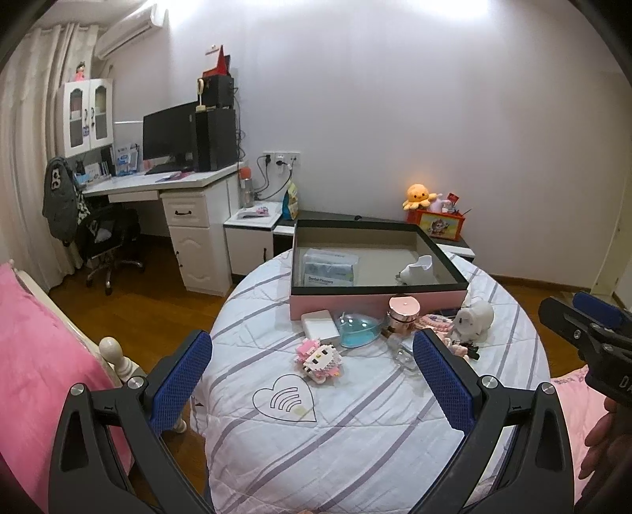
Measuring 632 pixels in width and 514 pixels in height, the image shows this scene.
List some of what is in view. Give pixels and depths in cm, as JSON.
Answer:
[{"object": "pink box", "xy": [379, 304], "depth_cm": 33.1}]

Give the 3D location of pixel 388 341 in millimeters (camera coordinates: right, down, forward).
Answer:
(103, 107, 296)

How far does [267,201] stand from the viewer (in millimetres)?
1577

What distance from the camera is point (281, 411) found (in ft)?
0.711

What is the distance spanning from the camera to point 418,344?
10.0 cm

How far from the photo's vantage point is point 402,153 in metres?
1.315

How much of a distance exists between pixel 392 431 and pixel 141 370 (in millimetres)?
647

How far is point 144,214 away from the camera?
6.131 ft

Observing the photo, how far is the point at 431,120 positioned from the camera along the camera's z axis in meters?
1.169

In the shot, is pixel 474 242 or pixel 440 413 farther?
pixel 474 242

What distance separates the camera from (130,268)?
1.635m

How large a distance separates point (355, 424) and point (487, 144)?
1.718m

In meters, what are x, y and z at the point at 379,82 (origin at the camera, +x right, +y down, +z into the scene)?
(0.405, -1.044, 1.118)

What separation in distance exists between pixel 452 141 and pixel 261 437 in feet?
5.420

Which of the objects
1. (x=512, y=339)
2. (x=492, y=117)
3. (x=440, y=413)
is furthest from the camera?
(x=492, y=117)

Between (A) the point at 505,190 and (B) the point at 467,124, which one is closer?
(B) the point at 467,124

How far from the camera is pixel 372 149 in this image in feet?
4.398

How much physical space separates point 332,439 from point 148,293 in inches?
65.30
